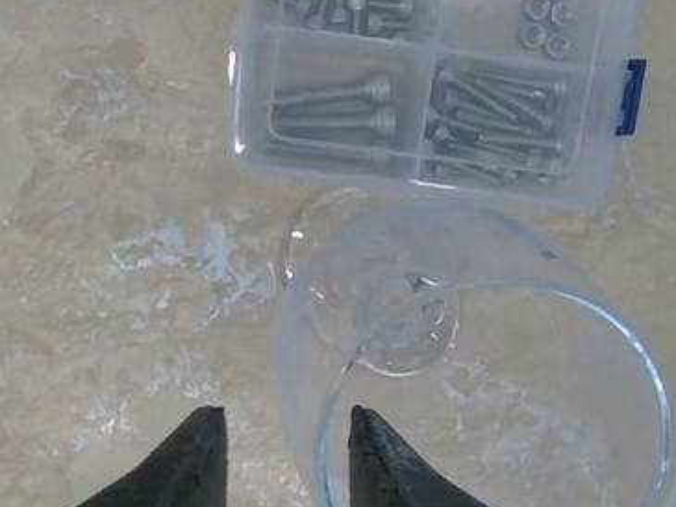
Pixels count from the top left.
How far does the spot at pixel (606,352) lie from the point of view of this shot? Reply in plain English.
Maybe 34.8 centimeters.
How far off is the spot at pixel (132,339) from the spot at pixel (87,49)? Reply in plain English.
They're about 11.6 centimeters apart.
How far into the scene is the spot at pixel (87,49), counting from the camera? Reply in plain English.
30.7 centimeters.
